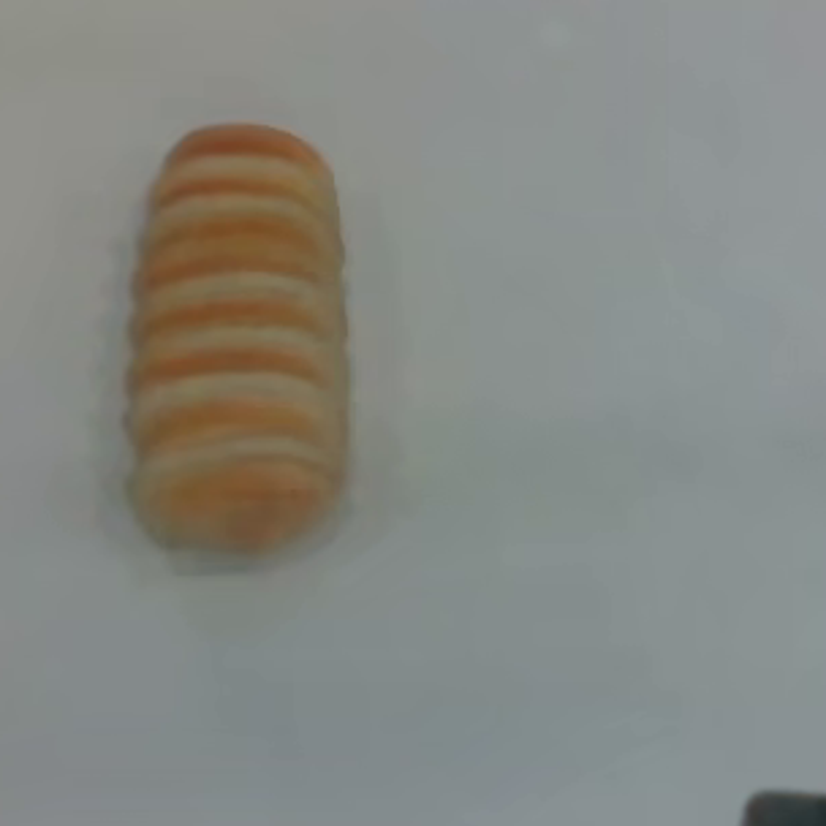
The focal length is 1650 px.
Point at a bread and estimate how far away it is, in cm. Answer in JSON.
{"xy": [237, 381], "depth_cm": 46.2}
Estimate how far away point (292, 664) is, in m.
0.46
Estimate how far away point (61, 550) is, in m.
0.47
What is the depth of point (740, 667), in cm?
46.4
